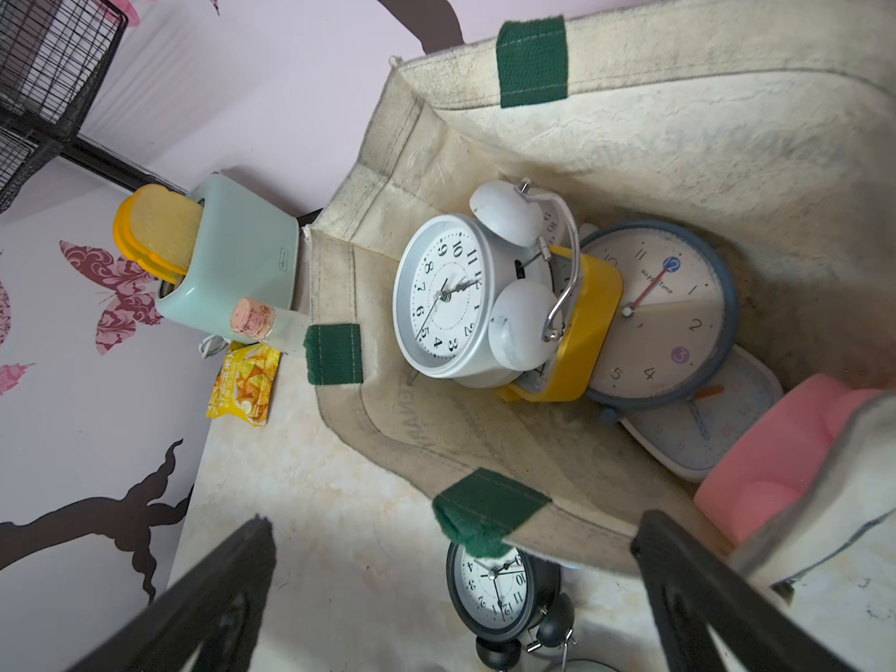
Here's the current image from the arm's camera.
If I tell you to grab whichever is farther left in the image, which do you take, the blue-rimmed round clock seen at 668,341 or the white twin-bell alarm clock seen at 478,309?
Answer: The white twin-bell alarm clock
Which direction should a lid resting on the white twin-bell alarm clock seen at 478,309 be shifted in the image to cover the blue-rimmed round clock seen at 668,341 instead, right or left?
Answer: Right
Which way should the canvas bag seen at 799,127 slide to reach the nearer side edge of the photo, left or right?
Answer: Right
